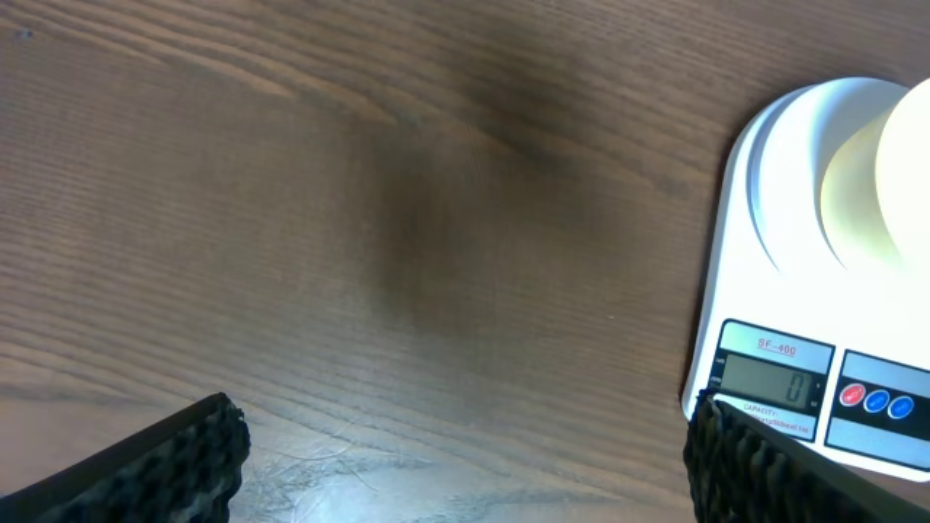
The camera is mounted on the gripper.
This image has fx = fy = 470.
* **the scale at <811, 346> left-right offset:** 19.1 centimetres right.
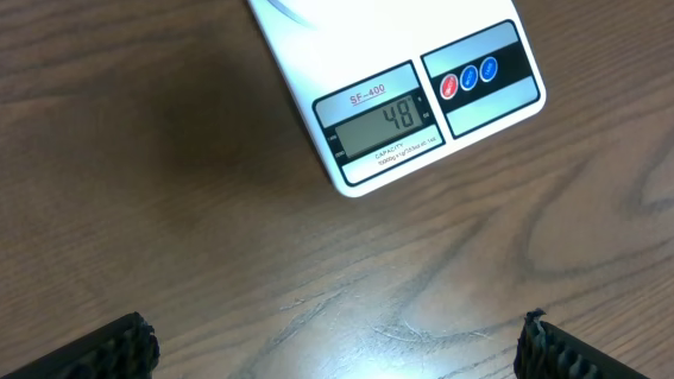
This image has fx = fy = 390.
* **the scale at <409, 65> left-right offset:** 4.2 centimetres right.
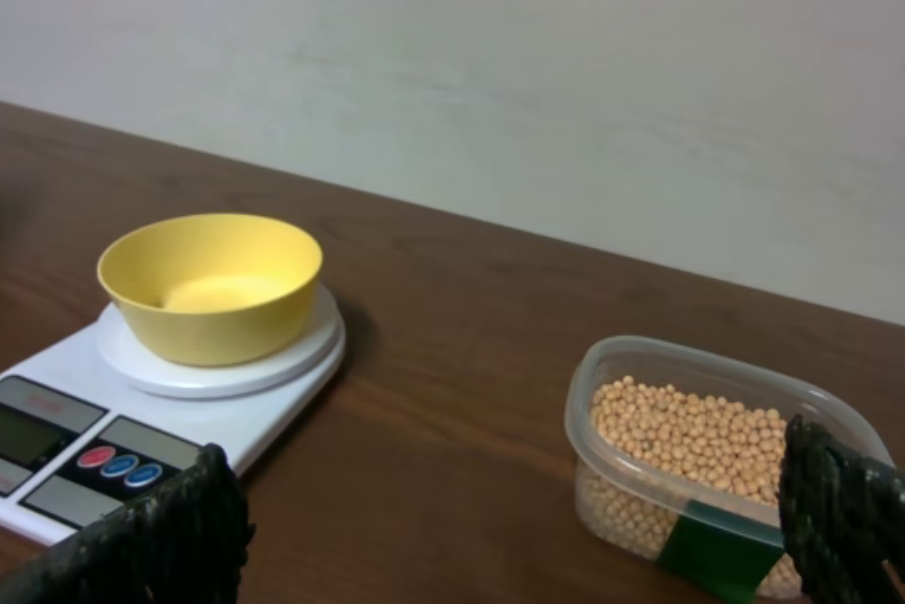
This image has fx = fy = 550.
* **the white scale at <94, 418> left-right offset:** 21.2 centimetres left.
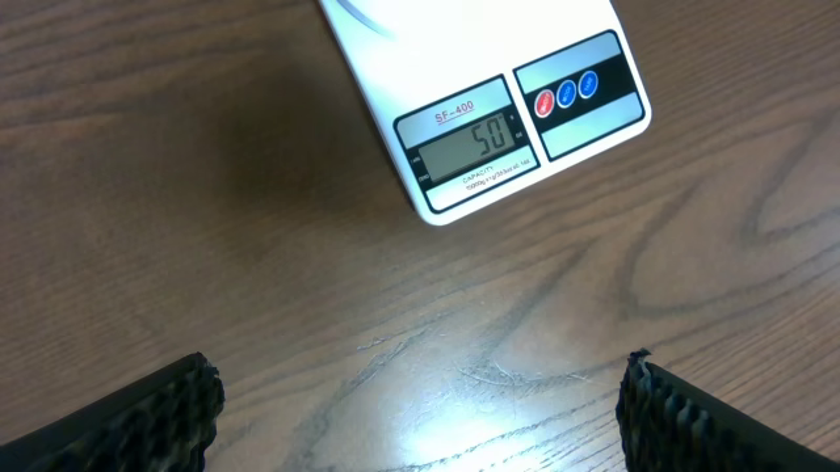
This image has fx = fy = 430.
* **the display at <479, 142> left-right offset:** 3.0 centimetres right.
